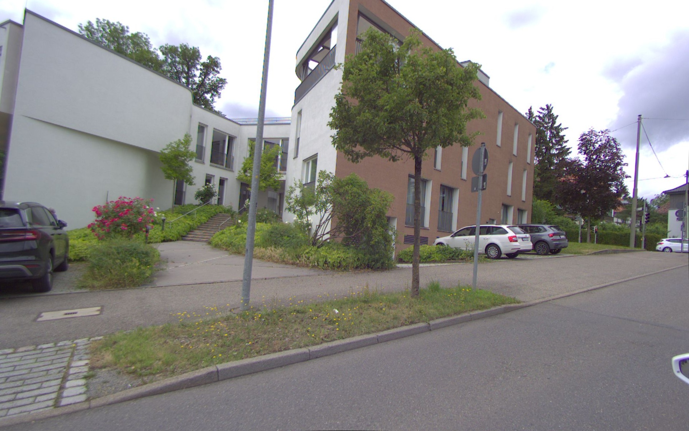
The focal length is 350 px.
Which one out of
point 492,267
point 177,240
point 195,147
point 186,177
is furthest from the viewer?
point 195,147

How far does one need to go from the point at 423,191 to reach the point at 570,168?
13.1 meters

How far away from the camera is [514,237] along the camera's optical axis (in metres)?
14.6

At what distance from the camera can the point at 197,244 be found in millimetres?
14902

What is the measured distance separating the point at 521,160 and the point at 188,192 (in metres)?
25.8

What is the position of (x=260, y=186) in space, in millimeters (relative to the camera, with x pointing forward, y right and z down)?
(14199, -3469, -1221)

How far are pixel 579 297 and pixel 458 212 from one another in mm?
14772

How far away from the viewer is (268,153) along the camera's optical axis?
21.3 m

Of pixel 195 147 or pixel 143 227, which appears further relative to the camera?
pixel 195 147

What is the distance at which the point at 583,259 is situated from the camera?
14832 millimetres

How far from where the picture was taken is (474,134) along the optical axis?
22.6 feet

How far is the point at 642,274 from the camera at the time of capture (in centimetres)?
1119

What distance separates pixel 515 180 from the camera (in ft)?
93.4

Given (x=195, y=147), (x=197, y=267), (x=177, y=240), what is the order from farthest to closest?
(x=195, y=147), (x=177, y=240), (x=197, y=267)

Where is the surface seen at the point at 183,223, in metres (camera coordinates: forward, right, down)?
(17.84, -8.26, 0.26)

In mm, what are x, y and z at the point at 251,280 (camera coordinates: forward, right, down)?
(8396, -2286, 1423)

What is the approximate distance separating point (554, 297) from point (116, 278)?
924 cm

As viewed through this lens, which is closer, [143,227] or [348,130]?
[348,130]

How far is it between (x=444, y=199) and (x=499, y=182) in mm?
7021

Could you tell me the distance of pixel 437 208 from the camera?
20.9m

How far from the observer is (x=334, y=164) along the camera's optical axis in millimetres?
14612

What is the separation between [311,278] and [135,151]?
15.2 metres

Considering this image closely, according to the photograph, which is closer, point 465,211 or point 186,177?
point 186,177
